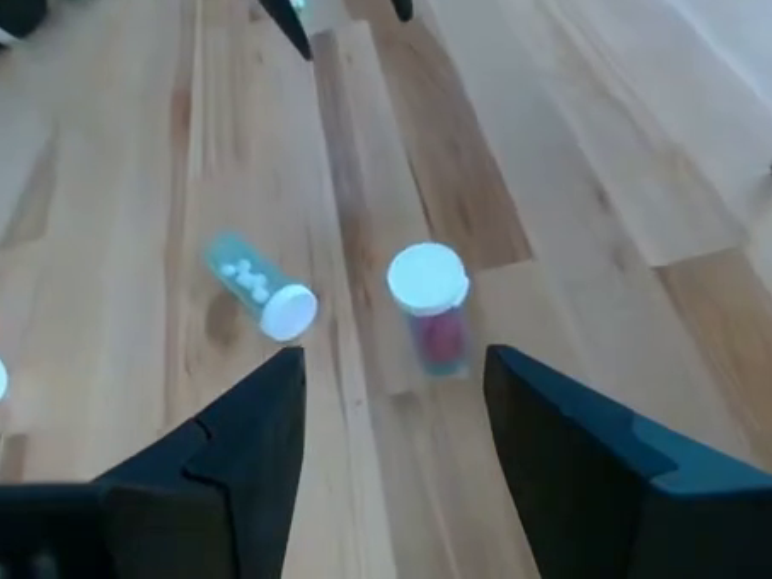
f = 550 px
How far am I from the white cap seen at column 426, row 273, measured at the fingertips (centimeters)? approx 8.3 cm
